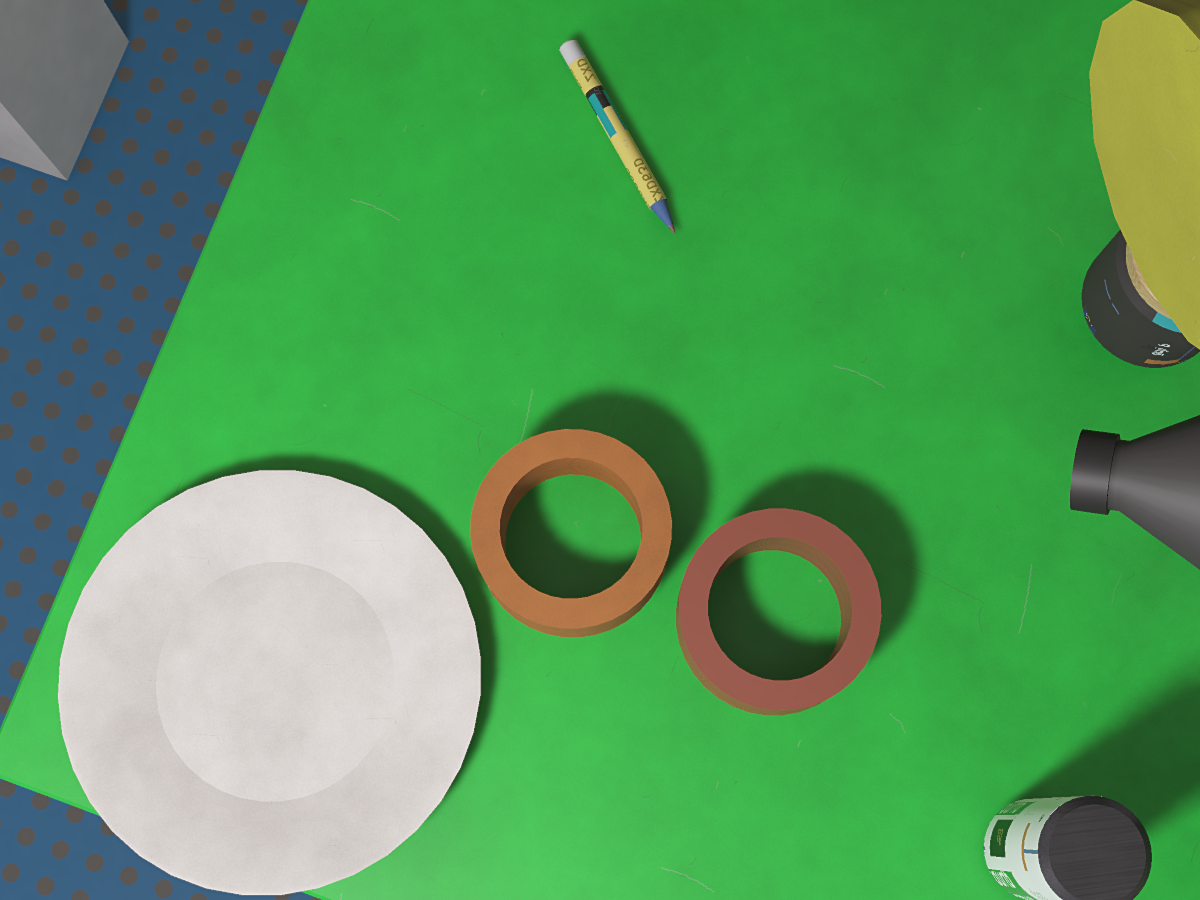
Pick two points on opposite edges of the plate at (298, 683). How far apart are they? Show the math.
Physical size ~ 22.6 cm
Opposite edges: (59, 683), (479, 683)
Apparent size = 479 - 59 = 420 px
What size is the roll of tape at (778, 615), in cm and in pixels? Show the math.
Physical size ~ 10.8 cm
Opposite edges: (778, 509), (778, 714)
Apparent size = 714 - 509 = 205 px
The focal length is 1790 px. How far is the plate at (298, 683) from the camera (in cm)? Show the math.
Depth = focal length * physical size / apparent size = 1790 * 22.6 / 420 = 96.3 cm
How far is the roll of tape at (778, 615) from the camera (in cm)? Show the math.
Depth = focal length * physical size / apparent size = 1790 * 10.8 / 205 = 94.3 cm
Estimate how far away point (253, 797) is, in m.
0.97
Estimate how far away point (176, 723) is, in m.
0.98
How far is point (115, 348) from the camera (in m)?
1.94
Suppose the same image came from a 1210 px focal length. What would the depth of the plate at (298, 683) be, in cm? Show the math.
Depth = focal length * physical size / apparent size = 1210 * 22.6 / 420 = 65.1 cm
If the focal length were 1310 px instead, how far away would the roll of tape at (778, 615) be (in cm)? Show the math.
Depth = focal length * physical size / apparent size = 1310 * 10.8 / 205 = 69.0 cm
